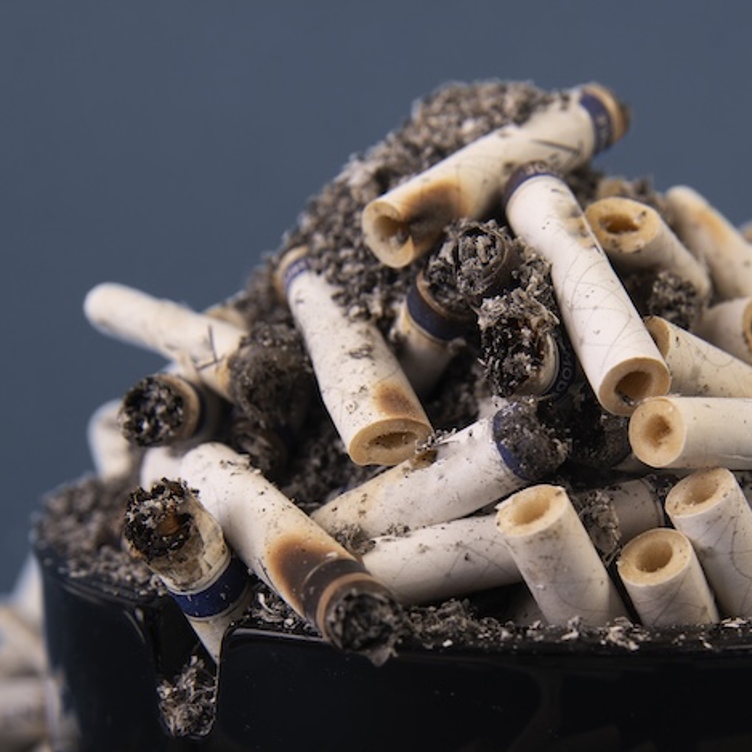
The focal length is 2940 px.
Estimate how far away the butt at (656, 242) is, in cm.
34.4
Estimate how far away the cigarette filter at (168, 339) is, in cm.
37.2
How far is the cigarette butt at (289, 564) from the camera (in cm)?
29.7
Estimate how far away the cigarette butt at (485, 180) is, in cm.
33.2
